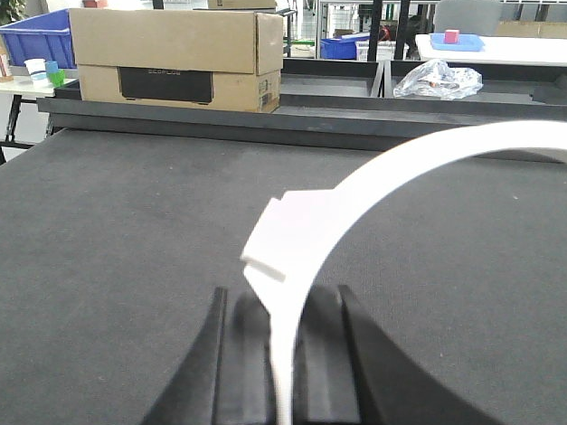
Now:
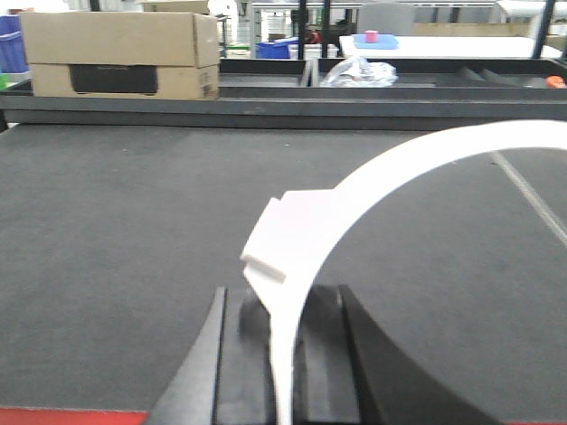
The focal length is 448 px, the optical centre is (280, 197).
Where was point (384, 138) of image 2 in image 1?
[479, 169]
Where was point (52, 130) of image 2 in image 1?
[99, 138]
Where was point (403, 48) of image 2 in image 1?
[488, 51]
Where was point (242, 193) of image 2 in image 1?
hidden
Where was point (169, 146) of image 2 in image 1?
[220, 165]
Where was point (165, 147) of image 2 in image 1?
[216, 166]
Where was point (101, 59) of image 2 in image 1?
[153, 62]
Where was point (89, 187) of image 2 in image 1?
[125, 214]
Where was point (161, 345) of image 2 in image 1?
out of view
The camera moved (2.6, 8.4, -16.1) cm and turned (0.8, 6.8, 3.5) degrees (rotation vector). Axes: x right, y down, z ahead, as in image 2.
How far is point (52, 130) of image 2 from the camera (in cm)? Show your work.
Same point in image 1: (99, 138)
Lens distortion: small
Without the rotation = (99, 138) rotated by (-0.8, -6.8, -3.5) degrees = (31, 155)
Disparity in y = 155 - 130 = 25 px
Pixels from centre = 155 - 197 = -42 px
Depth = (focal length · move down - pixels from centre · move ahead) / disparity = (448 · 8.4 - (-42) · (-16.1)) / 25 = (3763.2 - 676.2) / 25 = 3087 / 25 = 123.5 cm
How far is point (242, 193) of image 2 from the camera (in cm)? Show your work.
Same point in image 1: hidden, so can't triangulate
Estimated depth ≈ 88.3 cm
